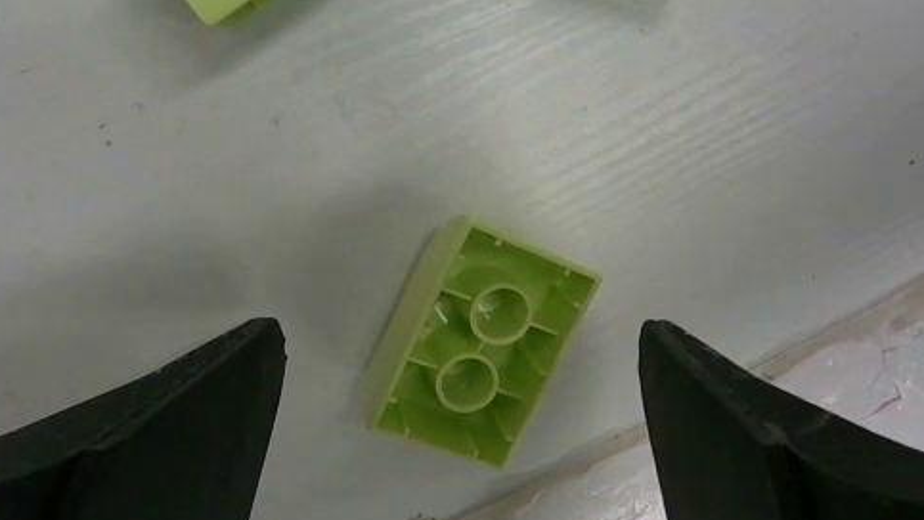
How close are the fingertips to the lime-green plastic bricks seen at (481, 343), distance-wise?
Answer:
0.8 cm
